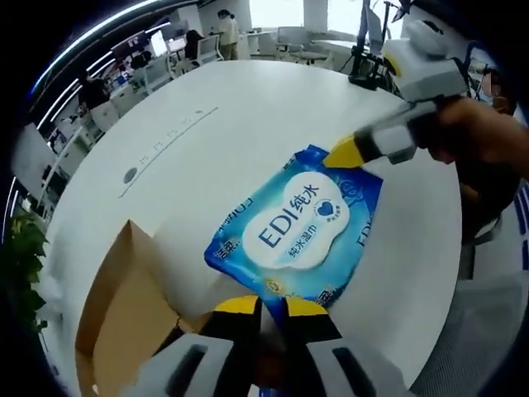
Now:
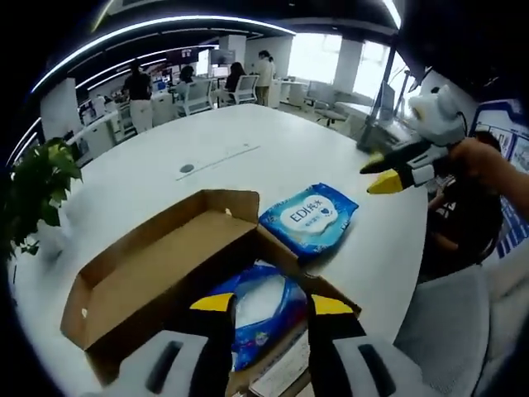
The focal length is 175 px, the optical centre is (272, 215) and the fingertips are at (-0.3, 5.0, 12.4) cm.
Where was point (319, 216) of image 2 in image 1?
[315, 224]
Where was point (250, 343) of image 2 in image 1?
out of view
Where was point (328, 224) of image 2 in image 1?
[334, 240]
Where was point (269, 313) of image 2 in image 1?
out of view
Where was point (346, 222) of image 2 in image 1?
[367, 228]
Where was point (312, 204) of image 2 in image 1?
[299, 198]
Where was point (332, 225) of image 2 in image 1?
[341, 239]
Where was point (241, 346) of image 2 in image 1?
out of view
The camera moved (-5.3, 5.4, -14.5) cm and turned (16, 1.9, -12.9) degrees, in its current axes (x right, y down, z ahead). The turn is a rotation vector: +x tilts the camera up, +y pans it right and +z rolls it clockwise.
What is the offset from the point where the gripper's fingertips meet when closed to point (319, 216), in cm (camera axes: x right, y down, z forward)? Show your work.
Same point in image 1: (315, 224)
Lens distortion: small
With the camera's turn undone = (315, 224) rotated by (-16, -1.9, 12.9) degrees = (302, 284)
Disparity in y = 284 − 216 = 68 px
Pixels from centre = 284 − 215 = 69 px
Depth = (focal length × move down − pixels from centre × move ahead) ÷ disparity = (175 × 5.4 − 69 × (-14.5)) ÷ 68 = (945 − (-1000.5)) ÷ 68 = 1945.5 ÷ 68 = 28.6 cm
Right of the camera ≈ 7.8 cm
Down from the camera ≈ 0.1 cm
From the fingertips = (right, down, depth) − fingertips = (7.8, 0.1, 28.6) − (-0.3, 5.0, 12.4) = (8.1, -4.9, 16.2) cm
Would the fingertips close on that exact spot? no
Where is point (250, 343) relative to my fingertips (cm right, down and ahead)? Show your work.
Same point in image 1: out of view, so can't triangulate
Depth by eye ≈ 14.7 cm
Right of the camera ≈ -2.3 cm
Down from the camera ≈ 13.4 cm
From the fingertips = (right, down, depth) − fingertips = (-2.3, 13.4, 14.7) − (-0.3, 5.0, 12.4) = (-2.0, 8.4, 2.3) cm
Would the fingertips close on that exact spot? no
